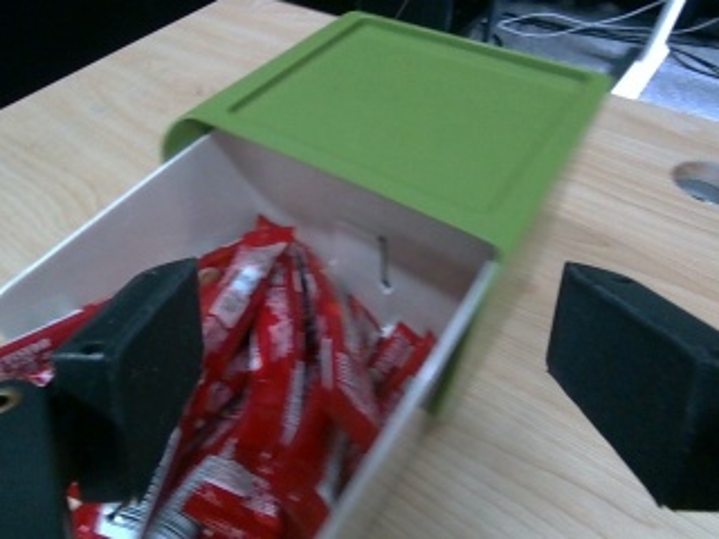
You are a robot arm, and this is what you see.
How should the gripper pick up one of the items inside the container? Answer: Pinch one packet gently and lift it straight up
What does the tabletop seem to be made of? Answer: Light wood or wood-look laminate
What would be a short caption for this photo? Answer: Robot gripper over an open box of red packets
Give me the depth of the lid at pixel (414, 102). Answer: roughly 21.0 centimeters
